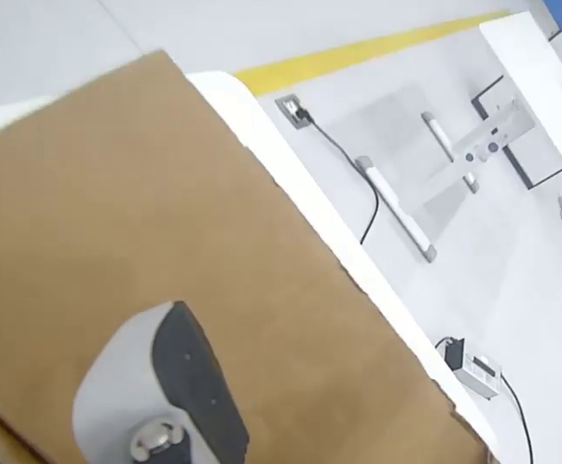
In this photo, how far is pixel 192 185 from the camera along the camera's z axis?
0.166 metres

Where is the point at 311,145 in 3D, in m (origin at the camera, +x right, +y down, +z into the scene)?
(0.110, -0.299, 1.538)

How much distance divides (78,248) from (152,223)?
0.024 meters

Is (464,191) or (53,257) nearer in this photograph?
(53,257)

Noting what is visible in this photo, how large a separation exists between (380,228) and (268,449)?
144.2 cm

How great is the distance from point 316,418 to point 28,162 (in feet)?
0.425

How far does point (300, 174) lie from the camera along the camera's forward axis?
0.526 meters

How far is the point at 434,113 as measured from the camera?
2162mm

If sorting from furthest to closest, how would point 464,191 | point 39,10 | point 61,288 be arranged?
point 464,191
point 39,10
point 61,288

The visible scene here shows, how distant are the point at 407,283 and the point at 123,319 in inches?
56.21

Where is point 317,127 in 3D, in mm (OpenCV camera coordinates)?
(136, -377, 1604)

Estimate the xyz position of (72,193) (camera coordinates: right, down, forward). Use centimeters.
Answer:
(-6.6, -1.1, 15.8)

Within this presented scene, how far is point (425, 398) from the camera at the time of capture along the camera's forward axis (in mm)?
164

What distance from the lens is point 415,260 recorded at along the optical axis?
157.2 cm

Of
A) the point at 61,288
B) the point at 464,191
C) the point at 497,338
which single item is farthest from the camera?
the point at 464,191

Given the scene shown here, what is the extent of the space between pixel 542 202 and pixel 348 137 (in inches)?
68.67

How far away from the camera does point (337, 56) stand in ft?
6.234

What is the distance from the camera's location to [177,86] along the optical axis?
17.3cm

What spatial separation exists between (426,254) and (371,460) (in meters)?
1.503

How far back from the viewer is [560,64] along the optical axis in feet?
5.019

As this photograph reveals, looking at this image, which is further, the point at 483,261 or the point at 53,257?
the point at 483,261

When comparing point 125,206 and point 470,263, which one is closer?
point 125,206

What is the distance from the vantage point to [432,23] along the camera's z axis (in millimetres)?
2665
